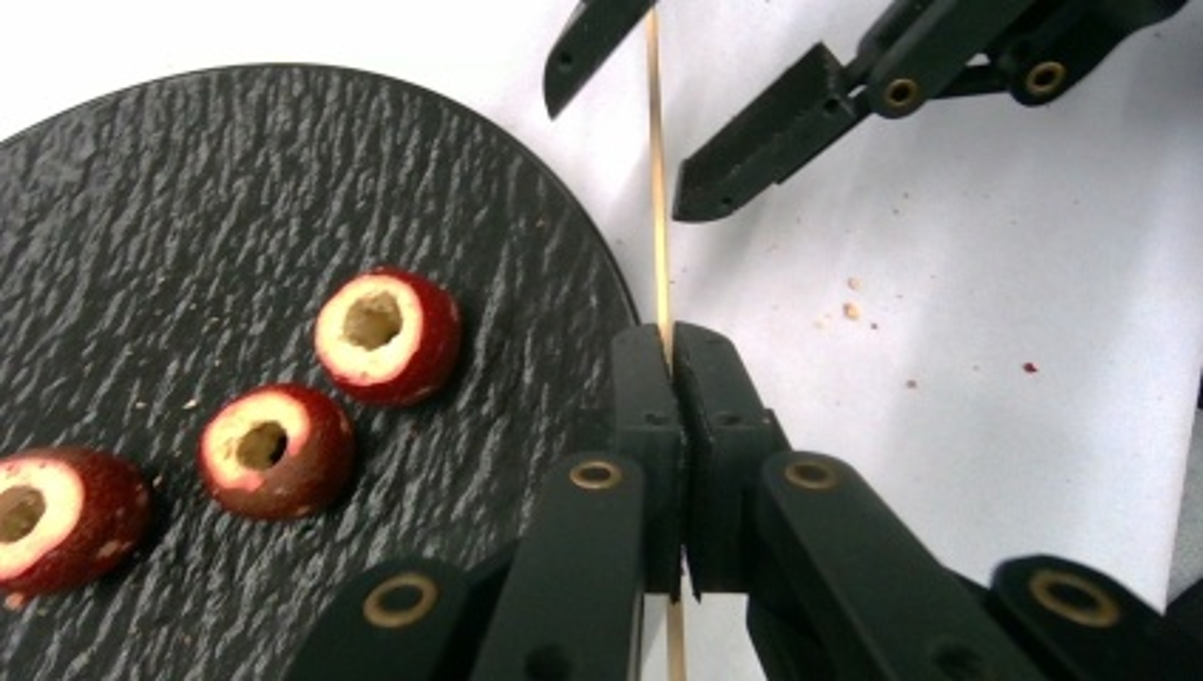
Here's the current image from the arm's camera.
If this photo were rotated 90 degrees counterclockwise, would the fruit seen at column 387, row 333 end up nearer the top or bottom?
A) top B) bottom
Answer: B) bottom
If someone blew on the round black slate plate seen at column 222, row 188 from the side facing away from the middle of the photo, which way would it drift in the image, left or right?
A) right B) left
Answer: A) right
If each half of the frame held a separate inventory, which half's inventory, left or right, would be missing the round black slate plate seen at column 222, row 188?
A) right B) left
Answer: A) right
